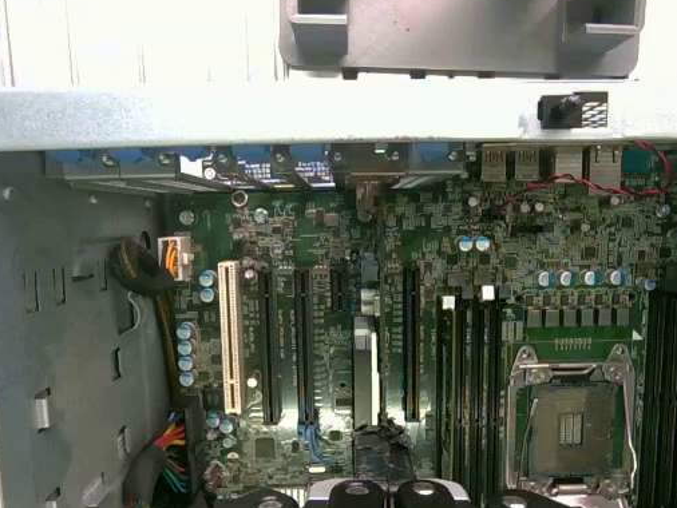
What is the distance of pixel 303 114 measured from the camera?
148mm

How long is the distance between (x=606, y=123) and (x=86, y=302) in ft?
0.665

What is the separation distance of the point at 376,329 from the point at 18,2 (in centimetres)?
28.2

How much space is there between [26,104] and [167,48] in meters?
0.183

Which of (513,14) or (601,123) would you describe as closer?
(601,123)

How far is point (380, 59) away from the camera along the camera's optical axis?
30.7 centimetres

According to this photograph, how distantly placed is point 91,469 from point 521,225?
0.792ft

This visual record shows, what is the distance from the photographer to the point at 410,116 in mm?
147

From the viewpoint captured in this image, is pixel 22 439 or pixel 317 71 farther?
pixel 317 71

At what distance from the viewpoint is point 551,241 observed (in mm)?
297

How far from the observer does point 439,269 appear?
0.299 metres

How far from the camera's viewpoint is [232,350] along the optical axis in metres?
0.291

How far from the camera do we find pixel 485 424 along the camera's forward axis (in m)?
0.302

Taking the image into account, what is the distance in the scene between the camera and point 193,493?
28.4 centimetres

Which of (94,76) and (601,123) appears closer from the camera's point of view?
(601,123)

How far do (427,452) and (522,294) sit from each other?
0.356 feet

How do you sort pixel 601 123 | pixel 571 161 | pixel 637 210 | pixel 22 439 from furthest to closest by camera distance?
pixel 637 210
pixel 571 161
pixel 22 439
pixel 601 123

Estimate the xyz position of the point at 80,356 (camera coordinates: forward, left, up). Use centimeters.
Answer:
(21.5, 10.5, -4.2)

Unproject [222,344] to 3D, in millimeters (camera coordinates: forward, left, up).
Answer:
(290, 64, -50)

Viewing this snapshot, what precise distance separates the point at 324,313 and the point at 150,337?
0.314 ft

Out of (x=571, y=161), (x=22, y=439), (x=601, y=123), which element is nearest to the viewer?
(x=601, y=123)

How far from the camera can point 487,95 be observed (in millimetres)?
146

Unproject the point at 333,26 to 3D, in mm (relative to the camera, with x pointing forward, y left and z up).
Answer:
(274, 2, 116)
